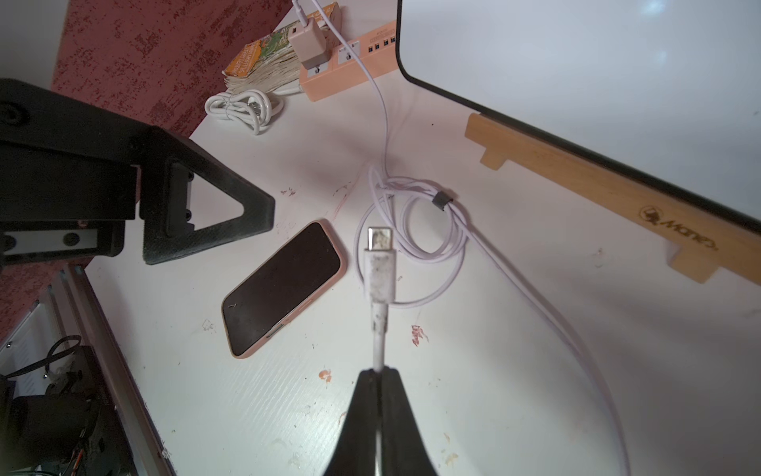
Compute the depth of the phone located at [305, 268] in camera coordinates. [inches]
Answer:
11.2in.
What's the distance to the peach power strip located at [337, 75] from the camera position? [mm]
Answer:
379mm.
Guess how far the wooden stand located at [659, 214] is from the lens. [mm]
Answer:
156mm.
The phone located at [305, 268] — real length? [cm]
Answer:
15.3cm.
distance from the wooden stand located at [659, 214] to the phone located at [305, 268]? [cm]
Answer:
27.8cm.
